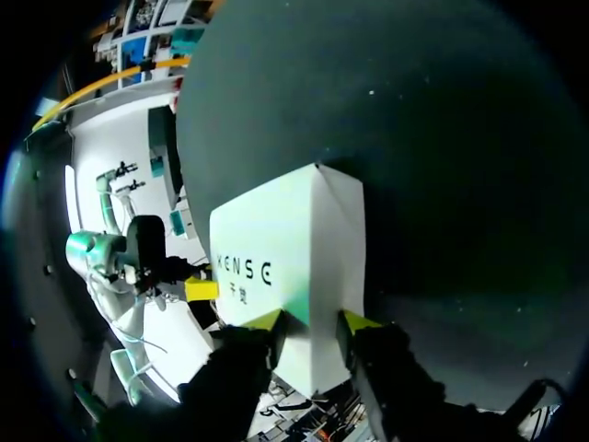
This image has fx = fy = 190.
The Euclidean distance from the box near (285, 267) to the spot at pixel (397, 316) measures 10.1 centimeters.
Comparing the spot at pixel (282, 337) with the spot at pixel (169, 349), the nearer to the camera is the spot at pixel (282, 337).
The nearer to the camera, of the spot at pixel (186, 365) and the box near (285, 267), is the box near (285, 267).
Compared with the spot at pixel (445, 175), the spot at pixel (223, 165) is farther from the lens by 19.8 centimeters.
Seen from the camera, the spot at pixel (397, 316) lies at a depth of 13.3 centimeters.
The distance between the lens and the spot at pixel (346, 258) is 10.1 centimeters.
